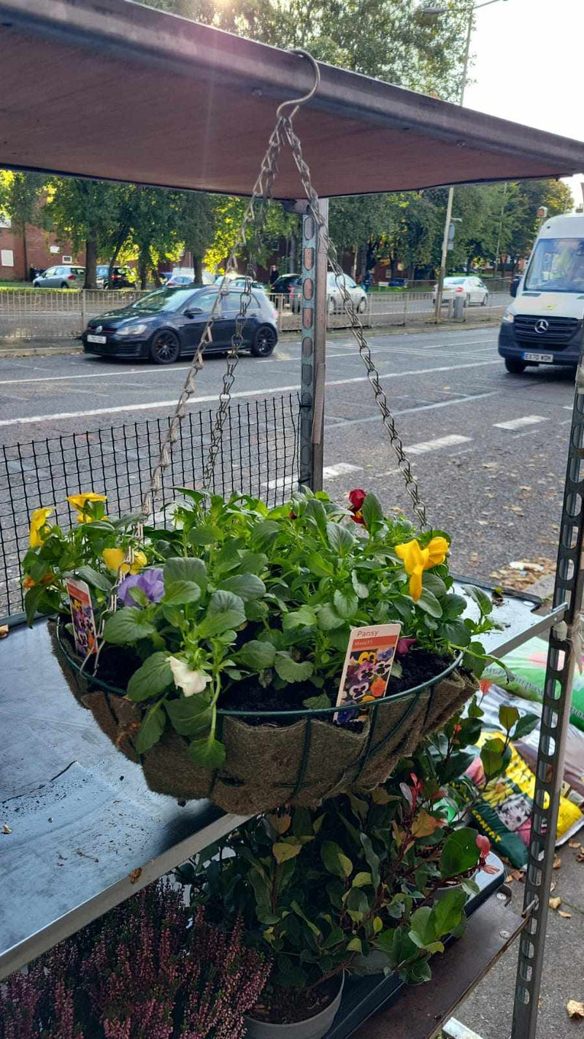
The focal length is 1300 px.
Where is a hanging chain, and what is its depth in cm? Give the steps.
Location: (358, 331)
Edge pixels: (287, 118), (424, 527)
Span in pixels = √((424 − 287)² + (527 − 118)²) = 431 px
True span ≈ 43.8 cm
Depth = focal length × true span / span in pixels = 1300 × 43.8 / 431 = 132.1 cm
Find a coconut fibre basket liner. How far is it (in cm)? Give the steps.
Location: (275, 748)
Edge pixels: (110, 739), (444, 723)
Span in pixels = √((444 − 110)² + (739 − 723)²) = 334 px
True span ≈ 26.3 cm
Depth = focal length × true span / span in pixels = 1300 × 26.3 / 334 = 102.4 cm
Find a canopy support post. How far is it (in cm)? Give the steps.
Location: (312, 348)
Edge pixels: (312, 489), (322, 198)
Span in pixels = √((322 − 312)² + (489 − 198)²) = 291 px
True span ≈ 42.7 cm
Depth = focal length × true span / span in pixels = 1300 × 42.7 / 291 = 190.8 cm
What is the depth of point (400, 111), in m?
1.167
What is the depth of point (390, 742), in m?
1.063
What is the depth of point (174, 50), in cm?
97.9
